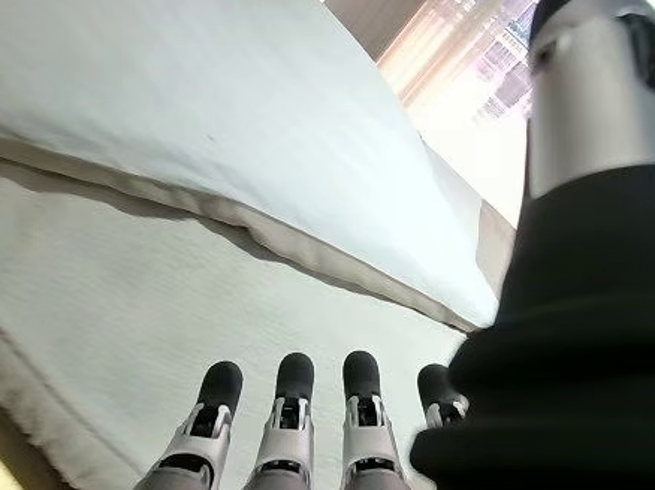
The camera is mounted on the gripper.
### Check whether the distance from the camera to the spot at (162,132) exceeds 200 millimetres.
yes

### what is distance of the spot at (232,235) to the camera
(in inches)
21.8 inches

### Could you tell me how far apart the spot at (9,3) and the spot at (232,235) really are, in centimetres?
36.7 centimetres

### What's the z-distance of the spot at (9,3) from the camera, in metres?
0.543 metres

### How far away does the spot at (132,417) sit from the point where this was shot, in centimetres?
45.5 centimetres

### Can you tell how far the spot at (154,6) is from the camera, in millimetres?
683 millimetres

